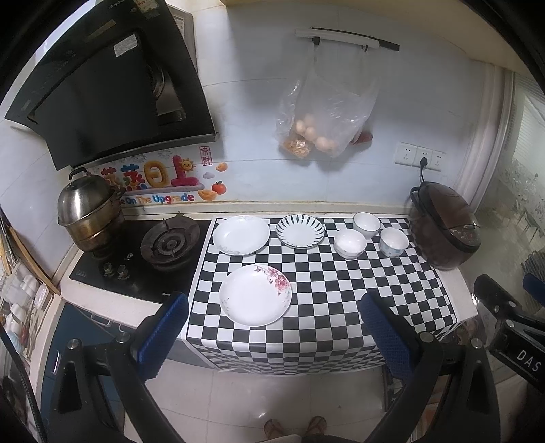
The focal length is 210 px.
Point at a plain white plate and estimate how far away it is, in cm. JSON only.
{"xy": [240, 234], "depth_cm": 79.7}
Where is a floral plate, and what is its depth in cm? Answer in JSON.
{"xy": [255, 294], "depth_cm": 60.7}
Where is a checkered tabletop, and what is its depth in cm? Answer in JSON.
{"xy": [341, 289], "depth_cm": 61.6}
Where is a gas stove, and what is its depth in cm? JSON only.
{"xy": [170, 243], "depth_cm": 71.5}
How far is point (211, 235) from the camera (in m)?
0.78
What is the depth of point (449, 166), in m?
0.69
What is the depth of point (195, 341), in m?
0.49
